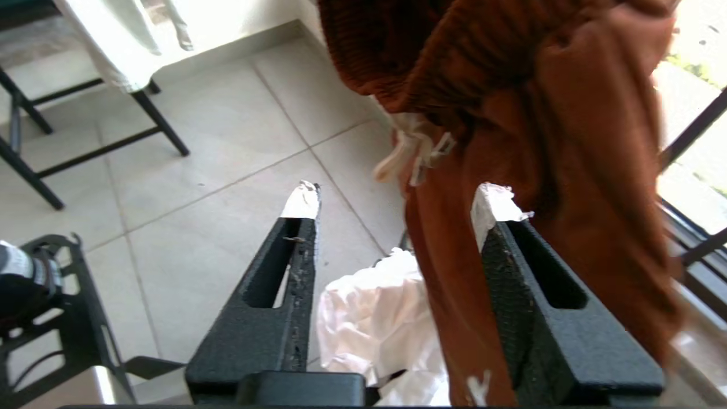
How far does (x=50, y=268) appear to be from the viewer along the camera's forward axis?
1.682 feet

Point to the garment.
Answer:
(459, 276)

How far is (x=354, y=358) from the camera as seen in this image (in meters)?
0.57

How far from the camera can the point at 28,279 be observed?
0.46 meters

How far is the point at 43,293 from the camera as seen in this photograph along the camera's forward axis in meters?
0.48
